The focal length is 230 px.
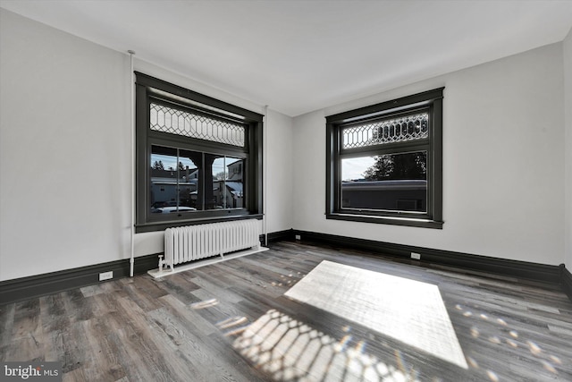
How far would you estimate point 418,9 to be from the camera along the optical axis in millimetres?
2238

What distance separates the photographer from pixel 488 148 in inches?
124

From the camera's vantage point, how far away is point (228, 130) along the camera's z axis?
4375 mm

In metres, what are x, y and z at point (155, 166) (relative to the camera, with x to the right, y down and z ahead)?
(-1.92, -0.35, 3.40)

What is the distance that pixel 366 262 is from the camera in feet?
11.9

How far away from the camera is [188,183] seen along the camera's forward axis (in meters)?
3.75

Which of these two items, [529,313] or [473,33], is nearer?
[529,313]

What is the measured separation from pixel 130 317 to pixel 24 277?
1327 mm

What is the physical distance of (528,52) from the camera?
2904 mm

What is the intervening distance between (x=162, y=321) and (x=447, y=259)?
3.75 metres

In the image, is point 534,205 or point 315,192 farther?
point 315,192

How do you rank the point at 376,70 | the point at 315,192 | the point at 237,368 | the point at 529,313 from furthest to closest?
the point at 315,192, the point at 376,70, the point at 529,313, the point at 237,368

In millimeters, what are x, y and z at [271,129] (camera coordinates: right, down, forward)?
(-316, -1322, 4980)

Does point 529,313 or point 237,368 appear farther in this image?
point 529,313

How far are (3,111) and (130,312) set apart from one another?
230 centimetres

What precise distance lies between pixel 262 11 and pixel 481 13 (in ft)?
7.11

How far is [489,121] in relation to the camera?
3.15 meters

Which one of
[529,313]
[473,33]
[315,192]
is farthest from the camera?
[315,192]

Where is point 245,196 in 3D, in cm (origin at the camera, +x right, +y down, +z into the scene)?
(-82, 11, 468)

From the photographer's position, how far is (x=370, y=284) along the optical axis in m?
2.80

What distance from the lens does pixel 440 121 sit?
3543mm

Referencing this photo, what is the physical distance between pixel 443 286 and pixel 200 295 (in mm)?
2763

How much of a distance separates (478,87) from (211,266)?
459 centimetres
